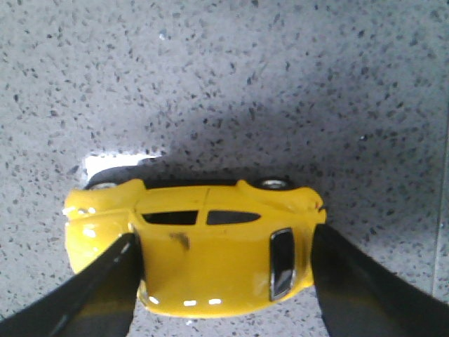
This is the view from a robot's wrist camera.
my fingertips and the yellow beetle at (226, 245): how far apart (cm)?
1.0 cm
